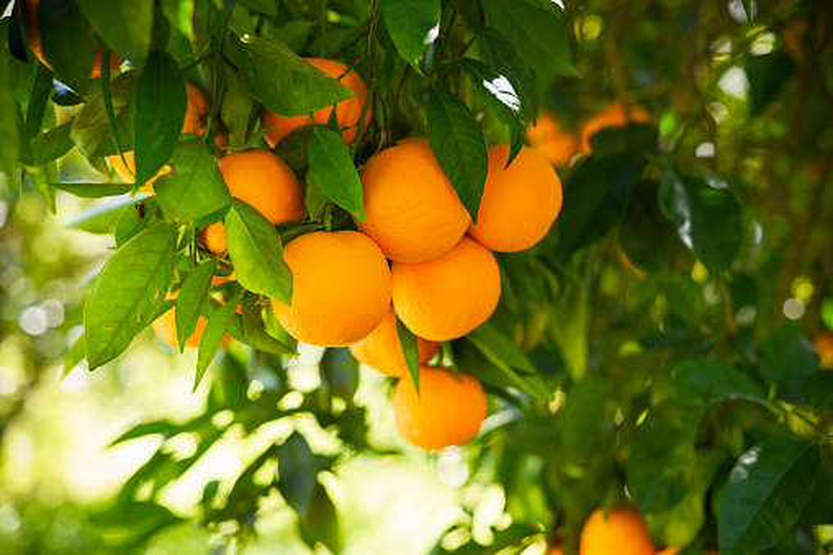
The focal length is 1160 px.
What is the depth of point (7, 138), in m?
0.576
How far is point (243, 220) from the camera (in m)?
0.693
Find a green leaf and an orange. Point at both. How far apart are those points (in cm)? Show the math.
Green leaf: at (128, 292), depth ≈ 68.8 cm
Orange: at (411, 203), depth ≈ 73.8 cm
Difference in the image plane ≈ 17.7 cm
Depth difference = 73.8 − 68.8 = 5.0 cm
Straight-line distance = √(difference in the image plane² + depth difference²) = √(17.7² + 5.0²) = 18.4 cm
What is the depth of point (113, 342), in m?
0.684
